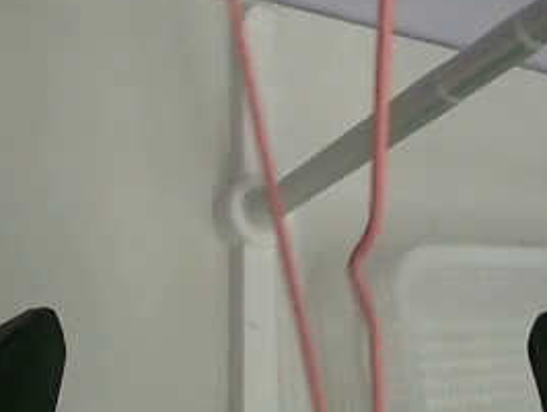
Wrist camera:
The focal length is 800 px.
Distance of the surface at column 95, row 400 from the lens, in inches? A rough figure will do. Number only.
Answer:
21
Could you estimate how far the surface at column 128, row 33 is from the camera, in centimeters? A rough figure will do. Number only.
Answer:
64
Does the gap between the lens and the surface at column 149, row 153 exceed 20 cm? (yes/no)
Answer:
yes
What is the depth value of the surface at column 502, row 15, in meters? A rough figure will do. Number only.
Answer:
0.77
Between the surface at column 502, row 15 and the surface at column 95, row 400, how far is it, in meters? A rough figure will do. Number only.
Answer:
0.52
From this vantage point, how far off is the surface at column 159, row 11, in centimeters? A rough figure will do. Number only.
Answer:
66
